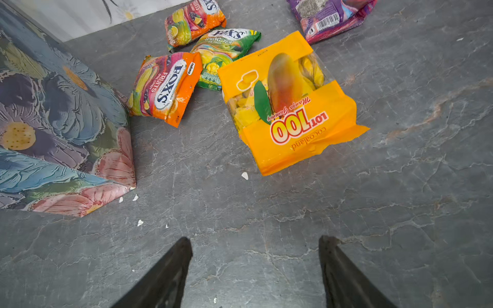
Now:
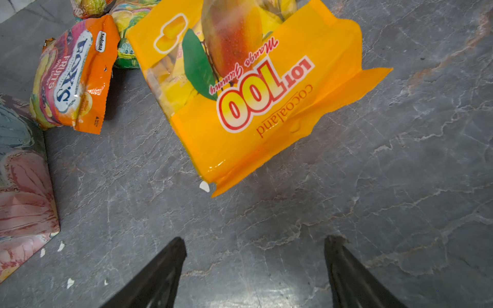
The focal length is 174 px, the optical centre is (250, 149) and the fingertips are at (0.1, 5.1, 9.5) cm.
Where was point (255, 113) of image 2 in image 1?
[292, 136]
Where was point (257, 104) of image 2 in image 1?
[293, 131]
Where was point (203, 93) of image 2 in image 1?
[263, 119]
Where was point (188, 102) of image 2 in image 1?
[253, 122]
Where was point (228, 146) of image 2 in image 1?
[273, 151]
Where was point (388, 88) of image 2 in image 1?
[373, 137]
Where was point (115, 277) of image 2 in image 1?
[174, 224]
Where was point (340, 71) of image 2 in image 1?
[342, 124]
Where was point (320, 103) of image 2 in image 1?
[329, 138]
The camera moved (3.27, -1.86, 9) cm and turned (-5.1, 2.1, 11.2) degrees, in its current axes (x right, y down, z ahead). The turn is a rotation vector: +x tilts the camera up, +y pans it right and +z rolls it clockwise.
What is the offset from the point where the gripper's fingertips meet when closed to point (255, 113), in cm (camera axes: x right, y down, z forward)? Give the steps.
In image 1: (292, 136)
Lens distortion: small
With the camera's turn undone = (292, 136) rotated by (5.1, -2.1, -11.2) degrees = (281, 113)
Shift in x = 281 - 255 = 26 px
Pixels from centre = 281 - 250 = 31 px
Depth = (focal length * move right - pixels from centre * move ahead) / shift = (174 * 3.27 - 31 * 9) / 26 = (568.98 - 279) / 26 = 289.98 / 26 = 11.2 cm
Right of the camera = (x - centre x) * depth / focal length = (255 - 250) * 11.2 / 174 = 0.3 cm
Down from the camera = (y - centre y) * depth / focal length = (113 - 149) * 11.2 / 174 = -2.3 cm
From the fingertips = (right, down, depth) - fingertips = (0.3, -2.3, 11.2) - (0.1, 5.1, 9.5) = (0.2, -7.4, 1.7) cm
Between the fingers? no
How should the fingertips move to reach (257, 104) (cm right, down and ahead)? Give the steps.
In image 1: (293, 131)
Lens distortion: small
With the camera's turn undone = (293, 131) rotated by (5.1, -2.1, -11.2) degrees = (281, 108)
Shift in x = 281 - 257 = 24 px
Pixels from centre = 281 - 250 = 31 px
Depth = (focal length * move right - pixels from centre * move ahead) / shift = (174 * 3.27 - 31 * 9) / 24 = (568.98 - 279) / 24 = 289.98 / 24 = 12.1 cm
Right of the camera ≈ 0.5 cm
Down from the camera ≈ -2.9 cm
From the fingertips = (right, down, depth) - fingertips = (0.5, -2.9, 12.1) - (0.1, 5.1, 9.5) = (0.4, -8.0, 2.6) cm
Between the fingers? no
